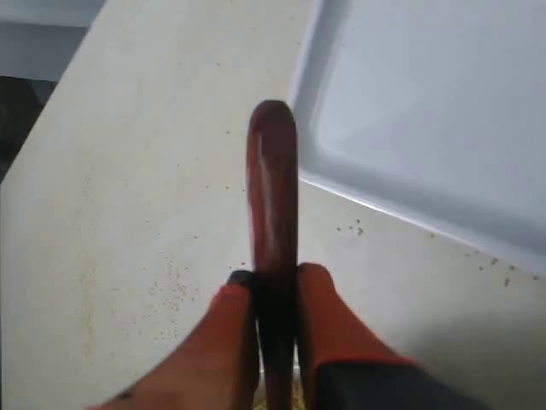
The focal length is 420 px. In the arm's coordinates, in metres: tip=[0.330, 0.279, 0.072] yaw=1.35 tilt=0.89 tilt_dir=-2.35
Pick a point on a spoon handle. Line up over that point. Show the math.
Spoon handle: pixel (271, 183)
Going straight down, the gripper lands at: (423, 278)
Gap right in the picture ≈ 0.020 m, after correcting for the viewing angle (in raw pixels, the point is left of the landing spot)
Gap up in the picture ≈ 0.033 m
Picture right, in the arm's axes = (cos(yaw), sin(yaw)) = (cos(1.35), sin(1.35)) = (0.219, 0.976)
Picture up, in the arm's axes = (-sin(yaw), cos(yaw)) = (-0.976, 0.219)
Move = gap right * picture right + gap up * picture up = 0.020 * (0.219, 0.976) + 0.033 * (-0.976, 0.219) = (-0.028, 0.027) m
Target = tip + move = (0.330, 0.279) + (-0.028, 0.027) = (0.302, 0.306) m
Distance to move = sqrt((-0.028)^2 + 0.027^2) = 0.039 m
Lined up to begin with (within 0.02 m)? 0.039 >= 0.02, so no
